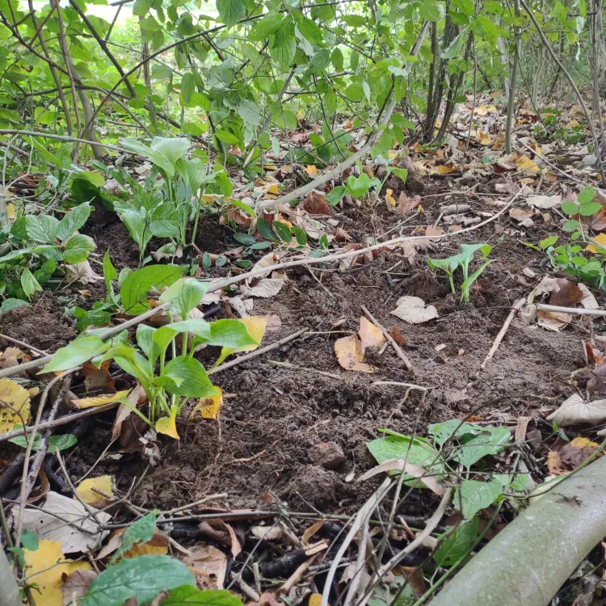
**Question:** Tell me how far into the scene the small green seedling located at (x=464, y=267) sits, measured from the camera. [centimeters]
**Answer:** approx. 128.8 centimeters

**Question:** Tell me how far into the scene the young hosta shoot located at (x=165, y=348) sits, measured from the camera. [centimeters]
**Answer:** approx. 93.7 centimeters

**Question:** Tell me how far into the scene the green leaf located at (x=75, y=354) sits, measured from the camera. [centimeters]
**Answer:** approx. 88.7 centimeters

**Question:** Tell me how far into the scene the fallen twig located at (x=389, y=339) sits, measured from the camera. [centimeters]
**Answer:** approx. 119.4 centimeters

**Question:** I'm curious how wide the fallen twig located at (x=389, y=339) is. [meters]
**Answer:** approx. 0.009 meters

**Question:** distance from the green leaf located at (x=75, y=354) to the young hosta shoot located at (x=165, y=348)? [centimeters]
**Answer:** approx. 11.2 centimeters

